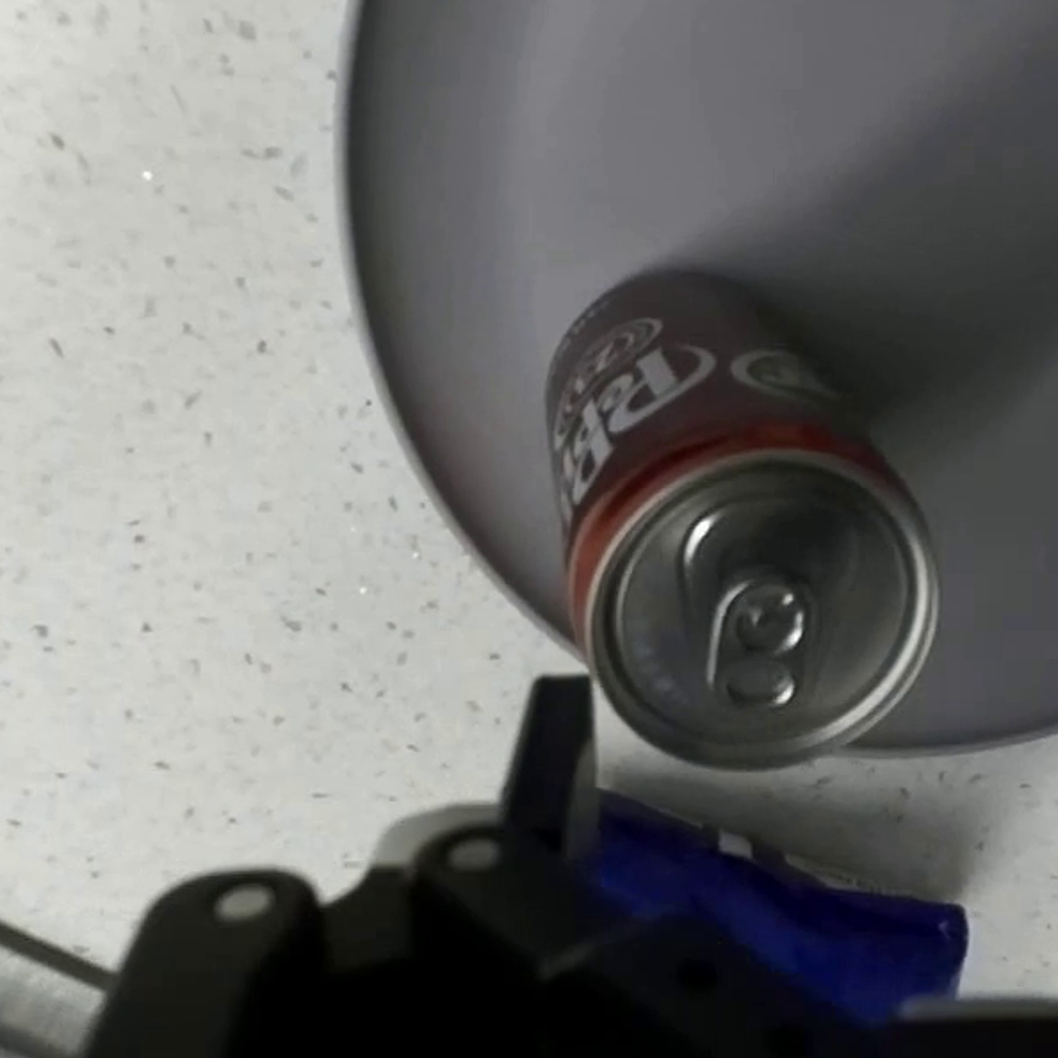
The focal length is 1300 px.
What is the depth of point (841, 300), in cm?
28.3
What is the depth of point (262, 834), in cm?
31.8
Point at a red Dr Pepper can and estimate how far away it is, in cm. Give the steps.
Position in the image: (748, 554)
Edge pixels: (564, 537), (911, 496)
Span in pixels = √((911 − 564)² + (537 − 496)²) = 349 px
True span ≈ 5.2 cm
Depth = focal length × true span ÷ span in pixels = 1300 × 5.2 ÷ 349 = 19.4 cm
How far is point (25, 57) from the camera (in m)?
0.239
